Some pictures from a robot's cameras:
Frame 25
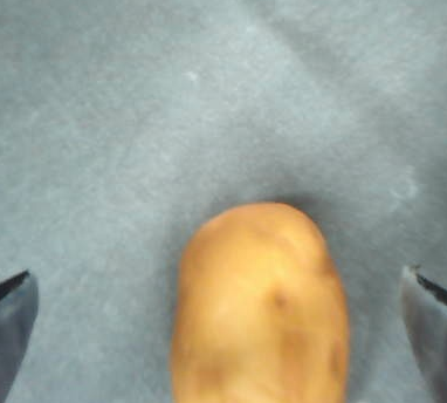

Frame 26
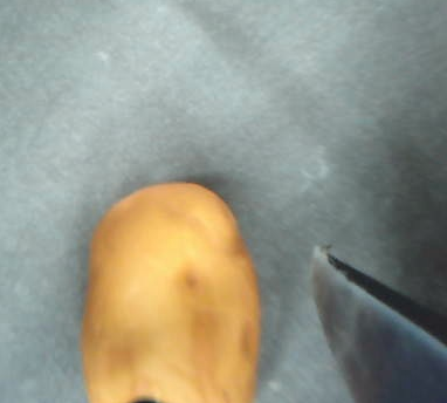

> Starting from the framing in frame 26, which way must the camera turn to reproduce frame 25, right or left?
left
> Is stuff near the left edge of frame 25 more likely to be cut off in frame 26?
yes
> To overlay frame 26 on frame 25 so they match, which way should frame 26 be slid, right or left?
right
